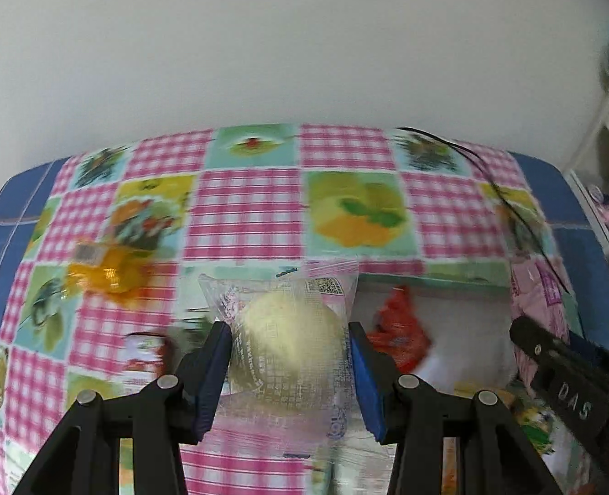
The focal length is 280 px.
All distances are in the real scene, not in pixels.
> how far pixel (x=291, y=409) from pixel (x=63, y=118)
around 54.9 cm
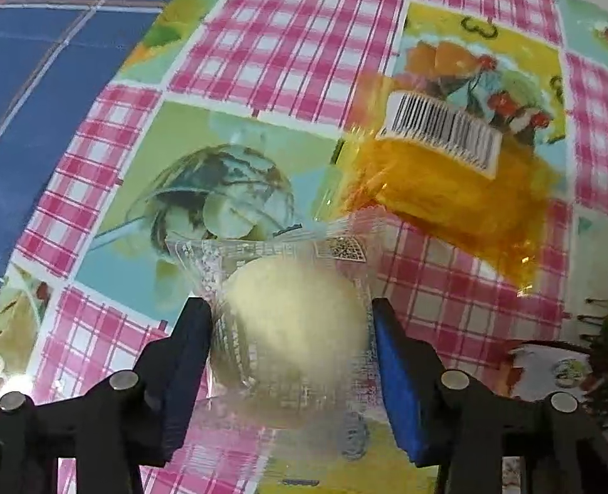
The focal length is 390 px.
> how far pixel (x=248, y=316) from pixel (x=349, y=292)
around 3.1 cm
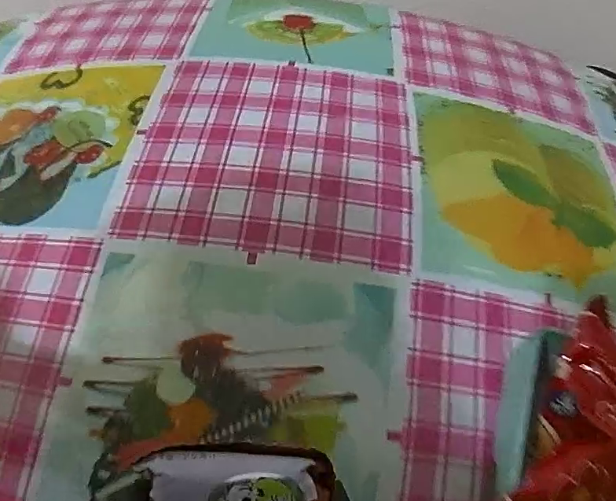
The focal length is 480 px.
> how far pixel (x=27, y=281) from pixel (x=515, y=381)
around 18.8 cm
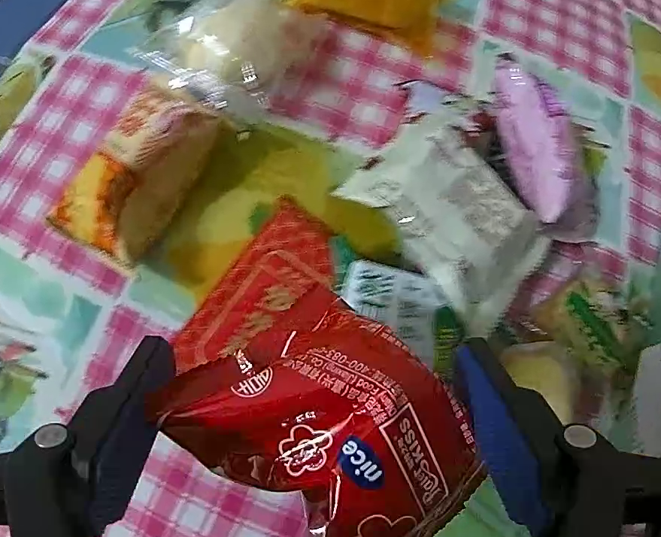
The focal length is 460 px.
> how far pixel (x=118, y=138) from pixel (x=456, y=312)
around 16.2 cm
